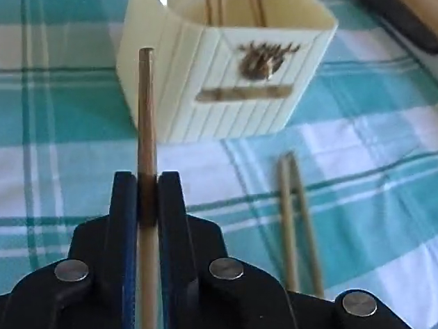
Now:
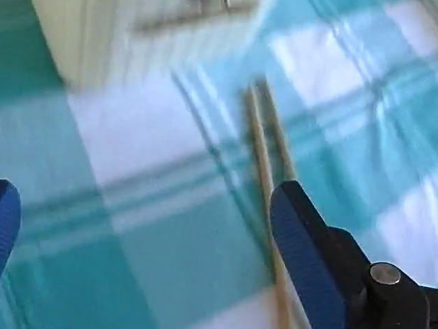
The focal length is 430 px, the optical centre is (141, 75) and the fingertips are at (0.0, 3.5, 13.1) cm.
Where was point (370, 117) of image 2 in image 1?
[377, 191]
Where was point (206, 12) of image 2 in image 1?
[254, 90]
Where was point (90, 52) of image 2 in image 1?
[165, 105]
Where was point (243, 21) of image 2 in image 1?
[280, 103]
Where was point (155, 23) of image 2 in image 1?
[216, 92]
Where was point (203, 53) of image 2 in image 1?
[247, 125]
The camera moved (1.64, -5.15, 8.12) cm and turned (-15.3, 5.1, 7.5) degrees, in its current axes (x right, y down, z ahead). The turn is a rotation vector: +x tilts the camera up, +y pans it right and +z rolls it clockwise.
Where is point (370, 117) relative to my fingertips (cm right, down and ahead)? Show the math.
Match in image 1: (377, 191)
Lens distortion: too large to triangulate
Depth by eye ≈ 31.6 cm
Right of the camera ≈ 18.7 cm
Down from the camera ≈ 3.4 cm
From the fingertips = (right, down, depth) - fingertips = (18.7, 3.4, 31.6) - (0.0, 3.5, 13.1) = (18.7, -0.1, 18.5) cm
Would the fingertips close on that exact spot? no
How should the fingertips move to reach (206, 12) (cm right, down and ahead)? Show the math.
Match in image 1: (254, 90)
Lens distortion: small
Without the rotation = (254, 90) rotated by (15.3, -5.1, -7.5) degrees = (210, -38)
Disparity in y = -38 - 12 = -50 px
Pixels from centre = -38 - 75 = -113 px
Depth = (focal length × move down - pixels from centre × move ahead) / disparity = (430 × (-5.15) - (-113) × 8.12) / (-50) = (-2214.5 - (-917.56)) / (-50) = -1296.94 / (-50) = 25.9 cm
Right of the camera = (x - centre x) × depth / focal length = (206 - 141) × 25.9 / 430 = 3.9 cm
Down from the camera = (y - centre y) × depth / focal length = (12 - 75) × 25.9 / 430 = -3.8 cm
From the fingertips = (right, down, depth) - fingertips = (3.9, -3.8, 25.9) - (0.0, 3.5, 13.1) = (3.9, -7.3, 12.8) cm
Would the fingertips close on that exact spot? no
